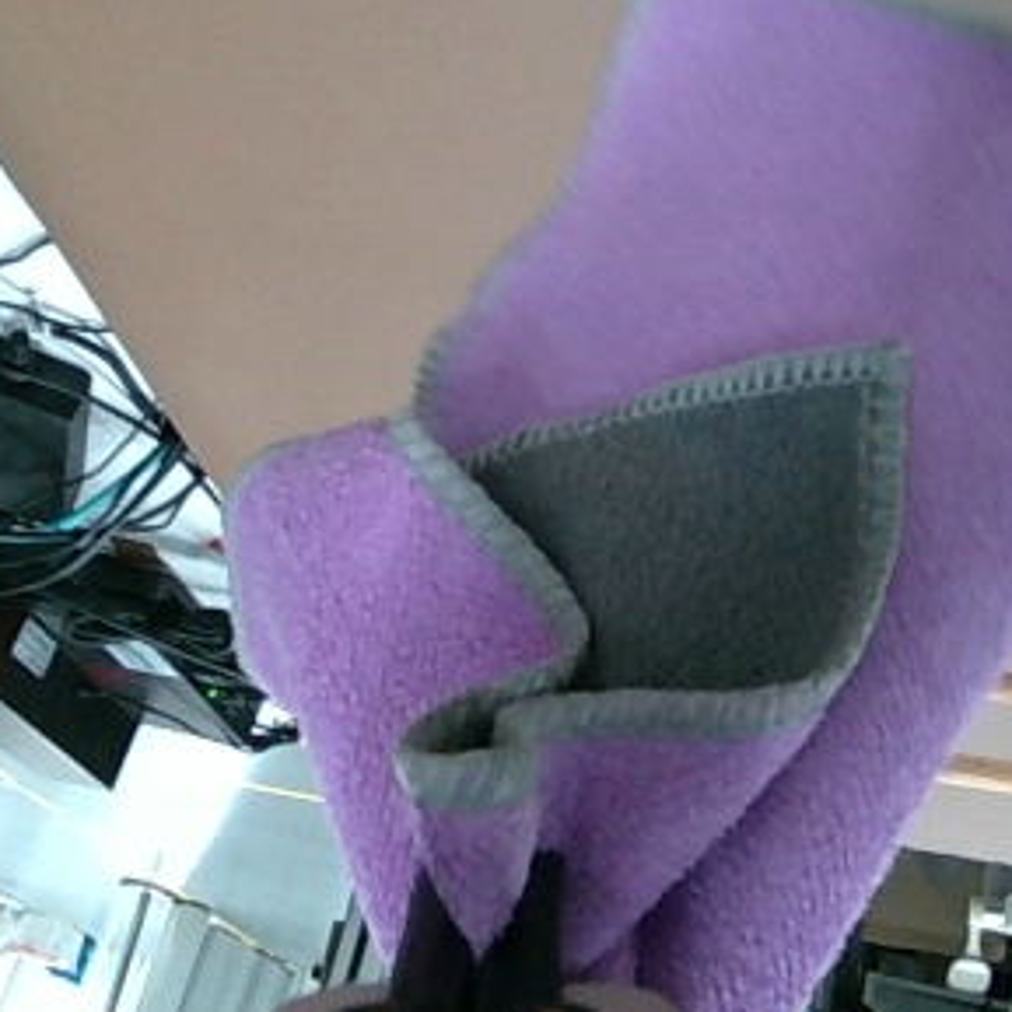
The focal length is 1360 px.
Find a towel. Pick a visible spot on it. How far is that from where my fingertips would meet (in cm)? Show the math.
Where the fingertips would meet: at (497, 915), depth ≈ 16.4 cm
Towel: at (859, 278), depth ≈ 19.7 cm
Forward = object depth - fingertip depth = 19.7 - 16.4 = 3.3 cm
Right of the fingertips ≈ 5.0 cm
Down from the fingertips ≈ -8.1 cm
Distance = √(forward² + right² + down²) = √(3.3² + 5.0² + (-8.1)²) = 10.1 cm
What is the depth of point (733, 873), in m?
0.163
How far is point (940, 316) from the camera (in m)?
0.194
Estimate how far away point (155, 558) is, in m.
0.974
